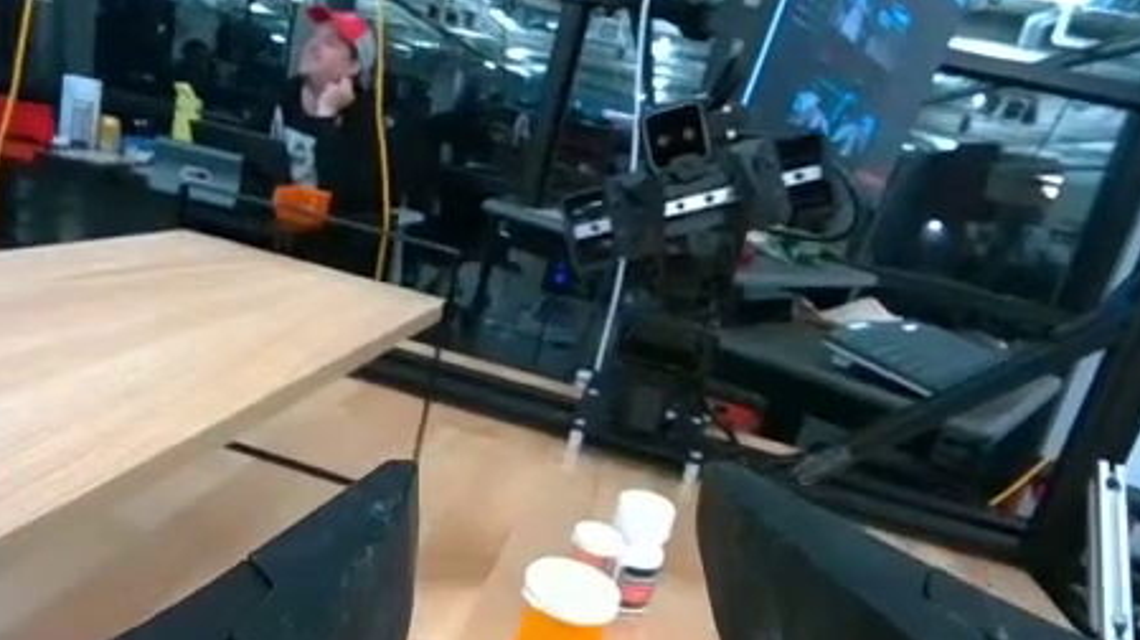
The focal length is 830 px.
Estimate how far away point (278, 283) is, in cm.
48.2
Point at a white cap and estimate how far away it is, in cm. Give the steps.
Location: (572, 593)
Opposite edges: (527, 569), (618, 614)
Apparent span = sqrt((618 - 527)**2 + (614 - 569)**2) = 102 px
Real span ~ 4.7 cm
Distance = focal length * real span / apparent span = 830 * 4.7 / 102 = 38.2 cm
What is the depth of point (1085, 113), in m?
2.886
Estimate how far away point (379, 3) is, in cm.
302.6
